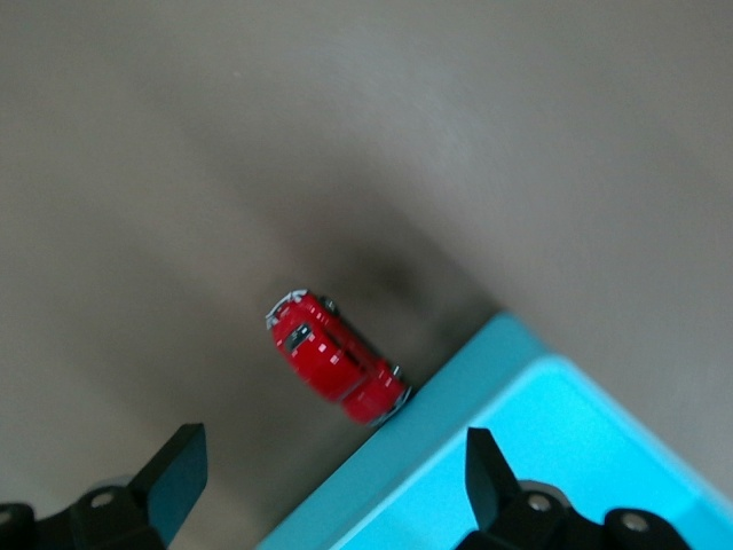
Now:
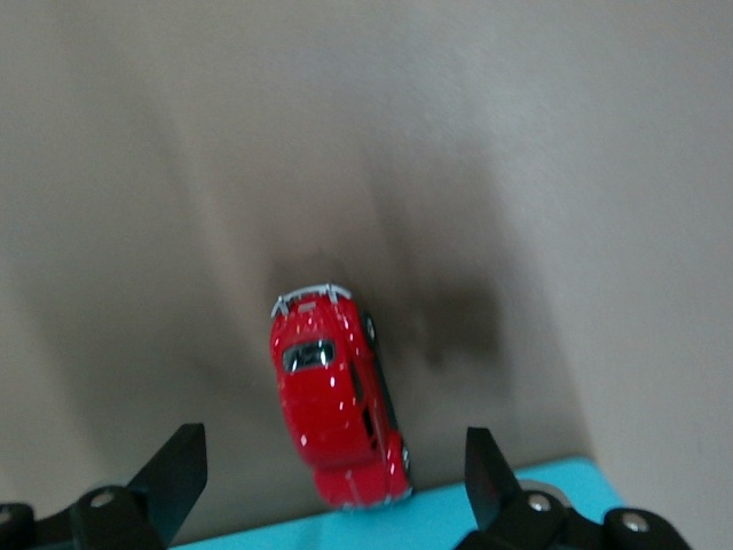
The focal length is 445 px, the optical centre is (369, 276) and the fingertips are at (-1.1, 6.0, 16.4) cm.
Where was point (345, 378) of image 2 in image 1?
[326, 341]
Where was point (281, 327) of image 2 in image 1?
[276, 333]
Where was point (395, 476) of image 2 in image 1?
[392, 385]
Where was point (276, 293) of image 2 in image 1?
[265, 313]
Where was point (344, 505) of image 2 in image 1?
[372, 420]
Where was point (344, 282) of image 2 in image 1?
[302, 282]
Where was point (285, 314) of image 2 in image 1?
[276, 323]
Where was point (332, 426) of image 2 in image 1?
[332, 372]
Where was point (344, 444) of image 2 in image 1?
[344, 379]
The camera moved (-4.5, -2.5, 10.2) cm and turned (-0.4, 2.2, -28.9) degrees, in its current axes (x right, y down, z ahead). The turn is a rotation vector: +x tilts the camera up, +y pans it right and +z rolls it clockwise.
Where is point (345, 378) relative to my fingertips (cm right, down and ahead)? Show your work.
In image 1: (326, 341)
Lens distortion: small
Corrected for the turn = (326, 341) rotated by (0.4, -2.2, 28.9) degrees = (284, 305)
Disparity in y = 305 − 378 = -73 px
Pixels from centre = 305 − 276 = 29 px
Depth = (focal length × move down − pixels from centre × move ahead) ÷ disparity = (445 × (-2.5) − 29 × 10.2) ÷ (-73) = (-1112.5 − 295.8) ÷ (-73) = -1408.3 ÷ (-73) = 19.3 cm
Right of the camera = (x − centre x) × depth ÷ focal length = (345 − 369) × 19.3 ÷ 445 = -1.0 cm
Down from the camera = (y − centre y) × depth ÷ focal length = (378 − 276) × 19.3 ÷ 445 = 4.4 cm
Offset = (right, down, depth) − fingertips = (-1.0, 4.4, 19.3) − (-1.1, 6.0, 16.4) = (0.1, -1.6, 2.9) cm
Between the fingers? no
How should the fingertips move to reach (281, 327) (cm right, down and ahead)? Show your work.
In image 1: (276, 333)
Lens distortion: small
Corrected for the turn = (276, 333) rotated by (0.4, -2.2, 28.9) degrees = (243, 274)
Disparity in y = 274 − 327 = -53 px
Pixels from centre = 274 − 276 = -2 px
Depth = (focal length × move down − pixels from centre × move ahead) ÷ disparity = (445 × (-2.5) − (-2) × 10.2) ÷ (-53) = (-1112.5 − (-20.4)) ÷ (-53) = -1092.1 ÷ (-53) = 20.6 cm
Right of the camera = (x − centre x) × depth ÷ focal length = (281 − 369) × 20.6 ÷ 445 = -4.1 cm
Down from the camera = (y − centre y) × depth ÷ focal length = (327 − 276) × 20.6 ÷ 445 = 2.4 cm
Offset = (right, down, depth) − fingertips = (-4.1, 2.4, 20.6) − (-1.1, 6.0, 16.4) = (-3.0, -3.6, 4.2) cm
Between the fingers? no
